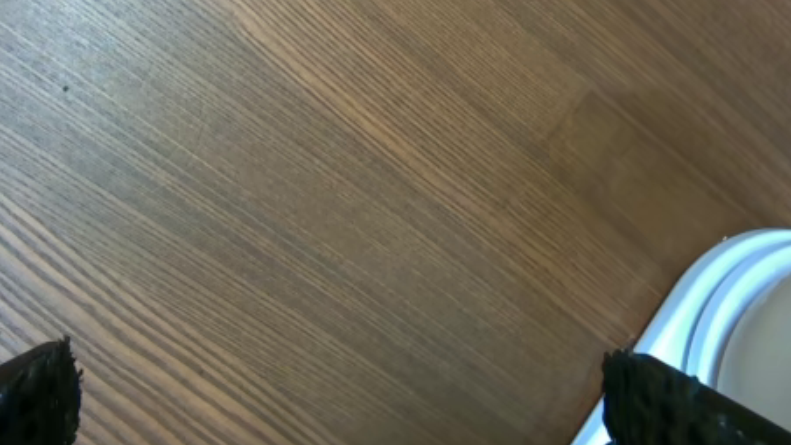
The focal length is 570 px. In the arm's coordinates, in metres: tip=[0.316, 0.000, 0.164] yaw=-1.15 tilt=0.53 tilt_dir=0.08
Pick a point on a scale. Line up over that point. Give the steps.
Scale: at (748, 263)
Where the gripper would land: (279, 266)
Offset right in the picture ≈ 0.230 m
Offset up in the picture ≈ 0.001 m
Picture right, in the arm's axes = (cos(yaw), sin(yaw)) = (cos(-1.15), sin(-1.15)) = (0.408, -0.913)
Picture up, in the arm's axes = (-sin(yaw), cos(yaw)) = (0.913, 0.408)
Move = offset right * picture right + offset up * picture up = 0.230 * (0.408, -0.913) + 0.001 * (0.913, 0.408) = (0.095, -0.210) m
Target = tip + move = (0.316, 0.000) + (0.095, -0.210) = (0.411, -0.210) m
Distance to move = sqrt(0.095^2 + (-0.210)^2) = 0.230 m
Already lined up (within 0.02 m)? 0.230 >= 0.02, so no
